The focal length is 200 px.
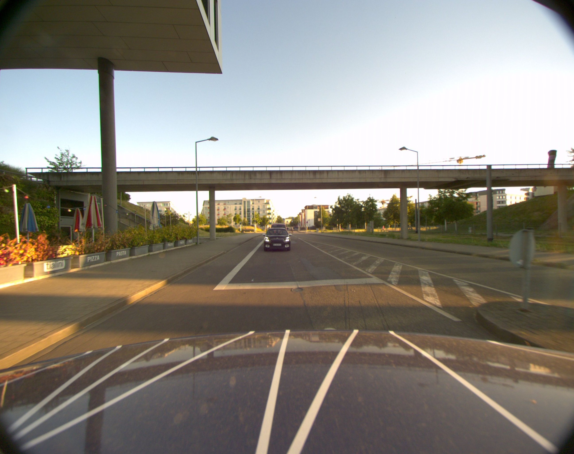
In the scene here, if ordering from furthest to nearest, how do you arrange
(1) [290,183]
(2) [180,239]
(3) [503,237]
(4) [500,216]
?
(4) [500,216] > (3) [503,237] > (1) [290,183] > (2) [180,239]

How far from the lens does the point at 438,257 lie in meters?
10.5

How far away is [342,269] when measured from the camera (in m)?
7.61

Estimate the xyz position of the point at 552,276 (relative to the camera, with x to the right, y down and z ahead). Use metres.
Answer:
(8.70, 1.54, 6.63)

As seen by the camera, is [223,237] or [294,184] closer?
[294,184]

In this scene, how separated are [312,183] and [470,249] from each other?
42.6 ft

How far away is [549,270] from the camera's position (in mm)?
7587

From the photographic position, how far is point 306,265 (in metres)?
8.60

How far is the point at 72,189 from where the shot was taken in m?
20.0

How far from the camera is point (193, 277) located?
22.6 feet

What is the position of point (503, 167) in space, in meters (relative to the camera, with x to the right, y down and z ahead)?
(22.48, -6.47, 21.05)

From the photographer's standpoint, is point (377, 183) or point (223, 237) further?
point (223, 237)

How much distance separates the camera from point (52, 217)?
18308mm

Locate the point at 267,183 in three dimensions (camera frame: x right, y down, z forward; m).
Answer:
(-1.99, -4.49, 19.69)

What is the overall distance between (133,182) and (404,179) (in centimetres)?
2643

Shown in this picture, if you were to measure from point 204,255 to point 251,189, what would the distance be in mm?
12554

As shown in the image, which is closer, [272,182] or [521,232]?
[272,182]

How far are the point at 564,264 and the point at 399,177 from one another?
14.1 metres

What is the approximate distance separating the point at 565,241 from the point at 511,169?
834cm

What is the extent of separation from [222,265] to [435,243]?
16957 mm

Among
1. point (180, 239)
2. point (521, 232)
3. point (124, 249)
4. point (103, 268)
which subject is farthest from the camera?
point (521, 232)

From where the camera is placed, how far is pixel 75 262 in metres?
6.69

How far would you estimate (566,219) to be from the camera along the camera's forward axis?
2291 centimetres
